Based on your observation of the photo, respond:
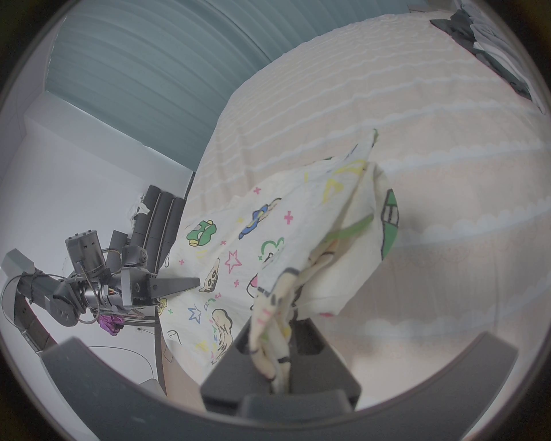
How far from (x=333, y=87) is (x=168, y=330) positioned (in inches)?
19.51

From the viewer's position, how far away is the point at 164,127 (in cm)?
124.4

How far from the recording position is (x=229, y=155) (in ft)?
1.266

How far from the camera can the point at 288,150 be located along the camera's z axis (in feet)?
0.779

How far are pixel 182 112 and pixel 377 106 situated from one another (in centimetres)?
175.8

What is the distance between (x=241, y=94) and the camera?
67.8 centimetres

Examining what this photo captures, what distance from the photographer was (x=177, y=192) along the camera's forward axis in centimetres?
173.6

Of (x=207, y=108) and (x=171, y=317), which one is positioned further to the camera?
(x=207, y=108)

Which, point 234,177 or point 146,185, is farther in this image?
point 146,185

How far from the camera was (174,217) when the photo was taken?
1.619 m

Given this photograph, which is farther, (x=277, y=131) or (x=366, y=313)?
(x=277, y=131)

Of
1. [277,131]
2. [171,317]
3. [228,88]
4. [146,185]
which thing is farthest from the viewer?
[146,185]

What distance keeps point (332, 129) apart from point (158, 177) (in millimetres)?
2086

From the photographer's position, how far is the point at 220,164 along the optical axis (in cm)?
40.2

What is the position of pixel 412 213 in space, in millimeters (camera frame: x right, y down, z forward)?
(125, -6, 105)

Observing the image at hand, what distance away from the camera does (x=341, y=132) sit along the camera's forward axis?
7.16 inches

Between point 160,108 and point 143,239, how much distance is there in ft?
4.584

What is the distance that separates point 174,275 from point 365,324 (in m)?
0.243

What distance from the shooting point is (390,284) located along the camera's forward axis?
0.331ft

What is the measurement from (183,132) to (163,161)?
508 millimetres

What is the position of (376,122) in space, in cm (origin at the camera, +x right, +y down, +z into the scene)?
(13.4, -13.0, 15.1)

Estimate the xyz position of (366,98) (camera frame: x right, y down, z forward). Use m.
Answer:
(0.145, -0.194, 0.171)

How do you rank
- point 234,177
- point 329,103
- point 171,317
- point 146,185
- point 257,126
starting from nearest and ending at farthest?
point 171,317 → point 329,103 → point 234,177 → point 257,126 → point 146,185
